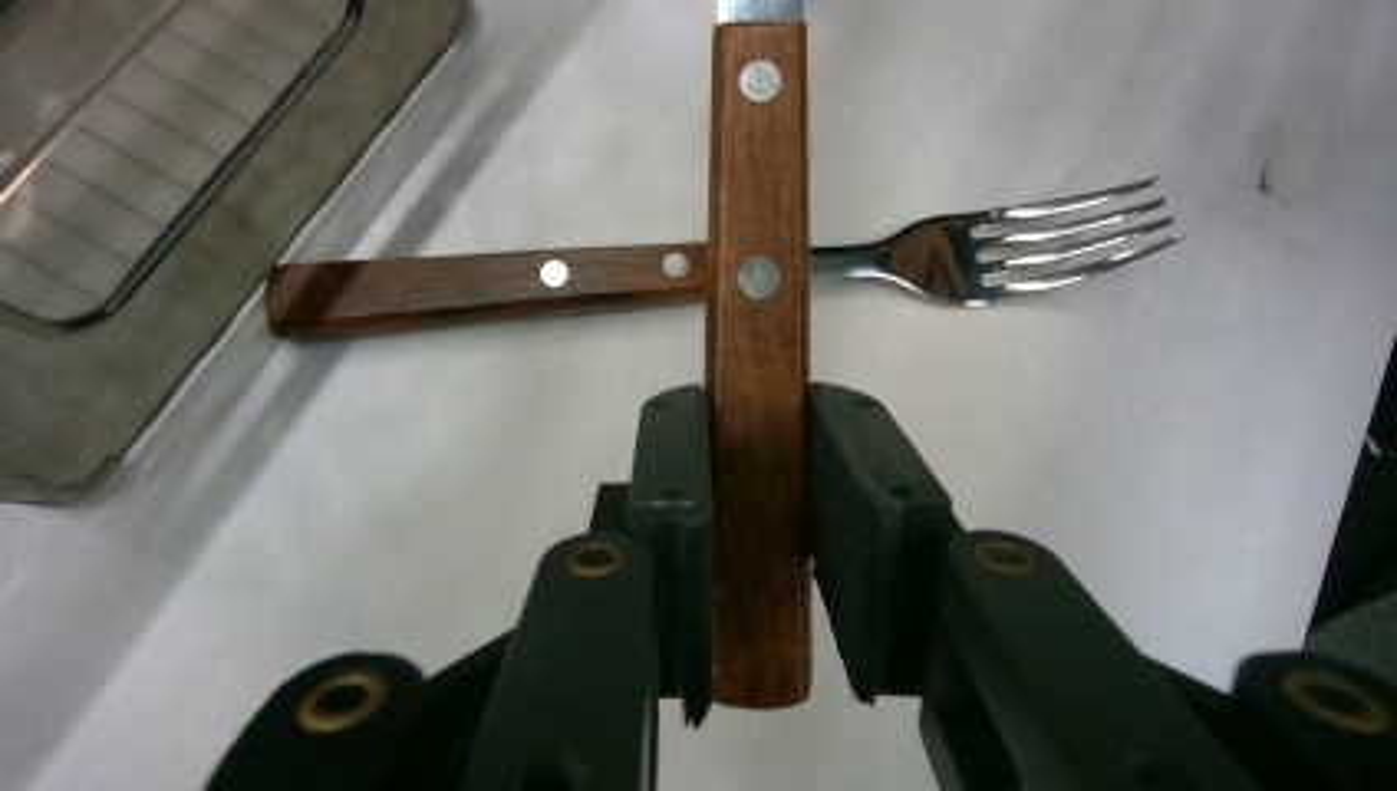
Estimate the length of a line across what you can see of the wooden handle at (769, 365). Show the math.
Real span ≈ 1.2 cm
Edges: (710, 365), (805, 365)
Span in pixels = 805 - 710 = 95 px
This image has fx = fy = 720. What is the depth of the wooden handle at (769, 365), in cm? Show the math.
Depth = focal length · real span / span in pixels = 720 · 1.2 / 95 = 9.1 cm
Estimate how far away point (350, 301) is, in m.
0.153
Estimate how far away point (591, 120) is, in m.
0.178
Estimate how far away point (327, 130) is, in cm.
15.2
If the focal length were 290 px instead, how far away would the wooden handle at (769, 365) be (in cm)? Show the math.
Depth = focal length · real span / span in pixels = 290 · 1.2 / 95 = 3.7 cm
